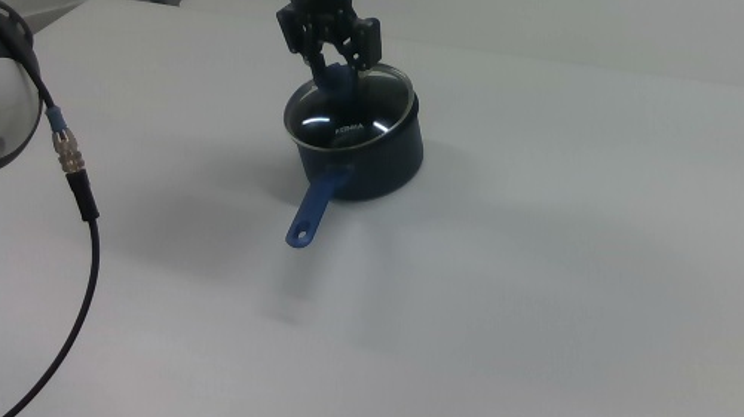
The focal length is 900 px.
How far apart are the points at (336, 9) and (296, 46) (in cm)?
10.8
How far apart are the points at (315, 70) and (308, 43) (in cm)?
4.6
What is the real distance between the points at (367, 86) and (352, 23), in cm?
9.2
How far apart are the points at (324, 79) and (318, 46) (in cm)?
4.6
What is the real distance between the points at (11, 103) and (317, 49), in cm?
56.4
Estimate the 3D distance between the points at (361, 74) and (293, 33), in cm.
10.4
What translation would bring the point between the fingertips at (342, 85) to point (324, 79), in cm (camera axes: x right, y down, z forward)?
-2.5, -0.8, 1.5
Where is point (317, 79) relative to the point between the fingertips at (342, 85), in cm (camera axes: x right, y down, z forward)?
-3.2, -0.8, 0.2
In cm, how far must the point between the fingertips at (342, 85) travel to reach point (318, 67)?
3.8
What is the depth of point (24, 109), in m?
0.601
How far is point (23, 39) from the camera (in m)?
0.620
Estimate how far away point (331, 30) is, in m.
1.072
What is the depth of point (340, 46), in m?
1.080
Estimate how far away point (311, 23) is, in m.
1.083
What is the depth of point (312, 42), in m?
1.107
